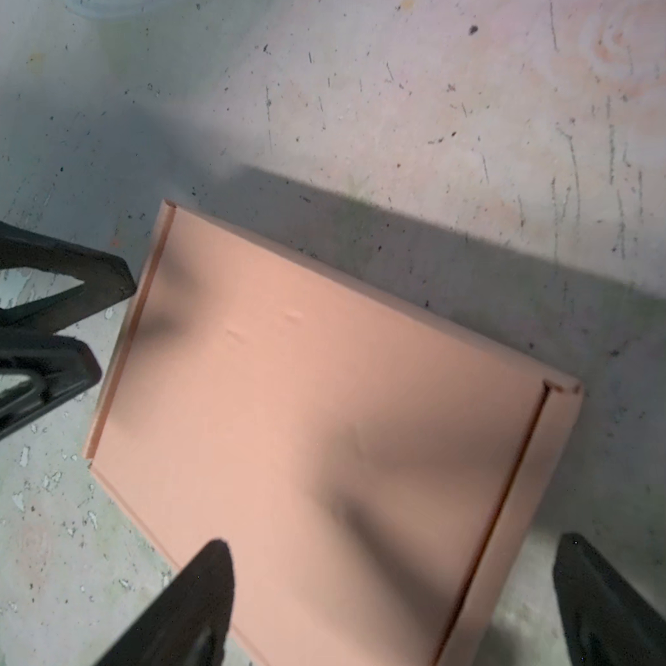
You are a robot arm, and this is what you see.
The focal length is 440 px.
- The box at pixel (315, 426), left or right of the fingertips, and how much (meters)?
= left: 0.018
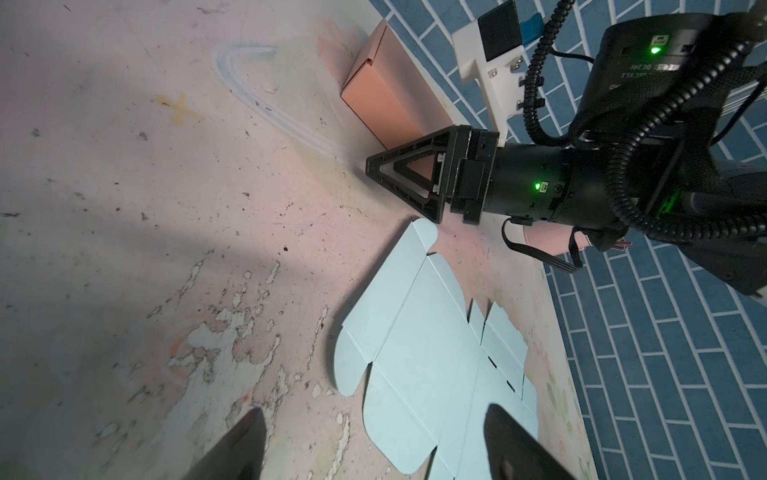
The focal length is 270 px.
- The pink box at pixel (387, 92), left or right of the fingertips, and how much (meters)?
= right: 0.018
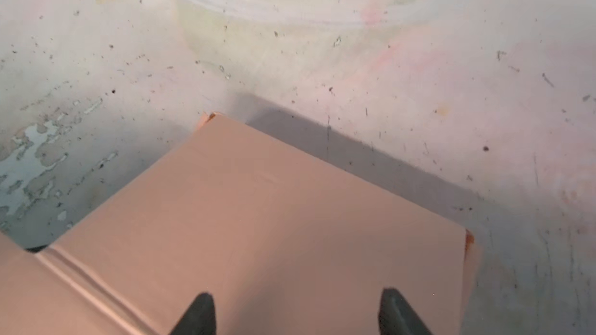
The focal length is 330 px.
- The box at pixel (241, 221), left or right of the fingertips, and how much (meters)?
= left: 0.021
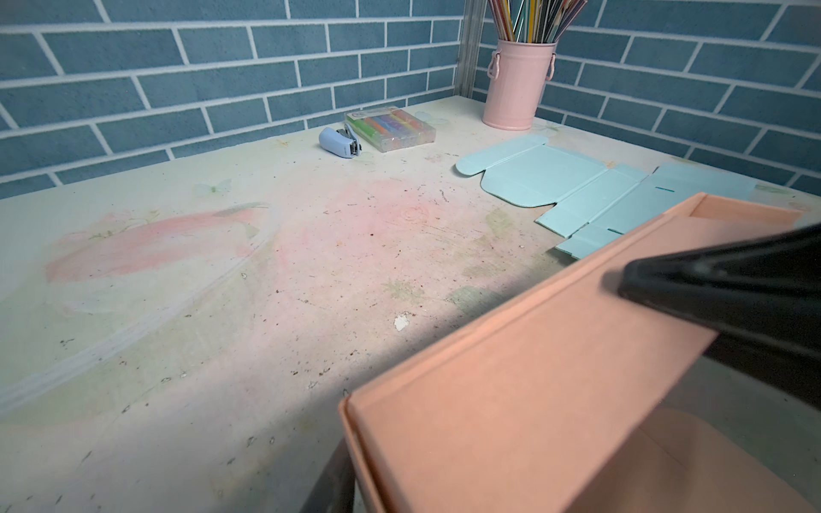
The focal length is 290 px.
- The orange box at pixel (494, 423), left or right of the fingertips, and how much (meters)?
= right: 0.020
